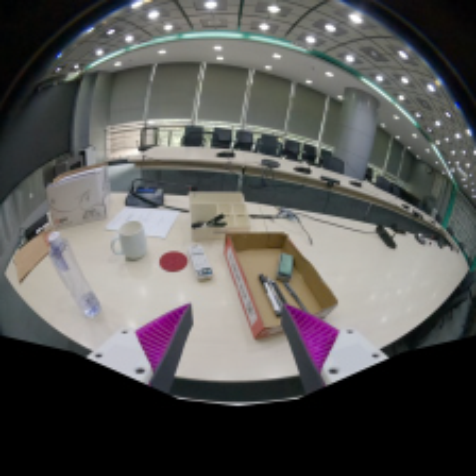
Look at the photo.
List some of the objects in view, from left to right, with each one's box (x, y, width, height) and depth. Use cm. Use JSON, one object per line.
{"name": "white paper sheet", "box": [106, 206, 72, 32], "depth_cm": 71.4}
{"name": "white mug", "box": [110, 221, 37, 38], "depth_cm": 51.9}
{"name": "red round coaster", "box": [159, 251, 28, 21], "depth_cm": 54.9}
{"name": "black office chair", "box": [181, 125, 23, 22], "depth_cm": 414.7}
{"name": "wooden organizer box", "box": [189, 191, 62, 49], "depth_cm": 70.7}
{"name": "white power strip", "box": [189, 244, 23, 36], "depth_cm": 51.4}
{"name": "black office chair", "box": [210, 128, 22, 21], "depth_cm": 439.4}
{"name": "cardboard box tray", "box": [225, 234, 113, 104], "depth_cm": 63.3}
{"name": "black office chair", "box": [234, 130, 19, 21], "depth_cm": 460.7}
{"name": "black office chair", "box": [255, 134, 28, 23], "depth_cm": 461.5}
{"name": "black office chair", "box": [283, 140, 17, 22], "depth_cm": 483.7}
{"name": "black office chair", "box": [302, 144, 15, 22], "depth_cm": 517.9}
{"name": "black office chair", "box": [323, 155, 21, 19], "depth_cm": 303.3}
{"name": "black office chair", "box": [376, 176, 15, 17], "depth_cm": 285.4}

